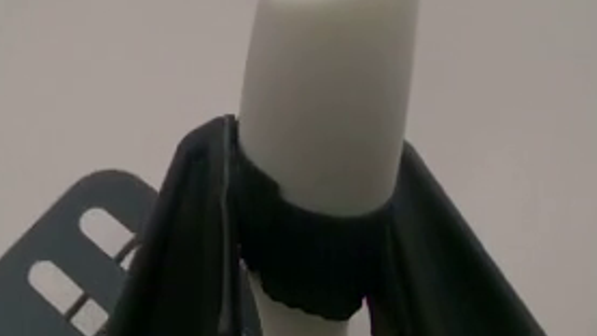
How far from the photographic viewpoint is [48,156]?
0.452 meters

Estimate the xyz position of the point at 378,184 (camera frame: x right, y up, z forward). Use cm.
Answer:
(0.9, -0.2, 8.6)

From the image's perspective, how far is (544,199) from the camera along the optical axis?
41.7cm

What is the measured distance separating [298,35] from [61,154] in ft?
1.352

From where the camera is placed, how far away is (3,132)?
465 millimetres

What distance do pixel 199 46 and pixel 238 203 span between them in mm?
415

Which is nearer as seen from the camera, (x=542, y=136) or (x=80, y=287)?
(x=80, y=287)

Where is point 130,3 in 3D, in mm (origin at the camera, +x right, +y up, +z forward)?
(-127, 124, 519)

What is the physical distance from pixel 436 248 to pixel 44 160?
0.407 metres

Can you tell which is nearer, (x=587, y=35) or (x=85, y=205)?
(x=85, y=205)

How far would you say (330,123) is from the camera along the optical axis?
7.7 cm

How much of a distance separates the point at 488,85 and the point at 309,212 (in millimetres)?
396

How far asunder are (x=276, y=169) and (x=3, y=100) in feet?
1.475

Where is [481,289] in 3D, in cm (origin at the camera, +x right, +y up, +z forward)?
(2.1, -1.4, 8.3)

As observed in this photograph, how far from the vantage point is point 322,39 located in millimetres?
71

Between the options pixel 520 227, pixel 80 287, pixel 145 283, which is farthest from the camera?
pixel 520 227

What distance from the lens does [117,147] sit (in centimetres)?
45.1

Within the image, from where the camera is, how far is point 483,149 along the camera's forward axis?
0.435 m

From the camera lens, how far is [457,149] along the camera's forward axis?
0.435 m

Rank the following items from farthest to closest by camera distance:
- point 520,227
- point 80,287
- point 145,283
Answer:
point 520,227
point 80,287
point 145,283

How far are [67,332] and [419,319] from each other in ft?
0.329

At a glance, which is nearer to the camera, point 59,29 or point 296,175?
point 296,175

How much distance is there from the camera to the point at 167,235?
8.7 cm
